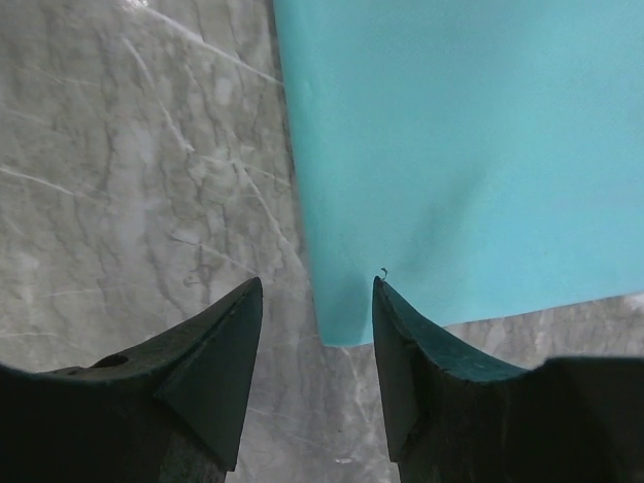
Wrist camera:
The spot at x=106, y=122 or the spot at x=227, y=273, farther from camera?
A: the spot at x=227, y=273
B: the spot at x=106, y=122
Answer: A
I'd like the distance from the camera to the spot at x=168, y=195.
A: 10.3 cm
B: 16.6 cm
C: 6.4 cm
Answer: B
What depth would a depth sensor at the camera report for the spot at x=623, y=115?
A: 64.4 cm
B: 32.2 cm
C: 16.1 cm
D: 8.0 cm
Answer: C
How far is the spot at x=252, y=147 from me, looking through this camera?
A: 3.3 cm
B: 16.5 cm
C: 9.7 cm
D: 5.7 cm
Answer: B
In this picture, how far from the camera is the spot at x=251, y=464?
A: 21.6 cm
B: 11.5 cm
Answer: A
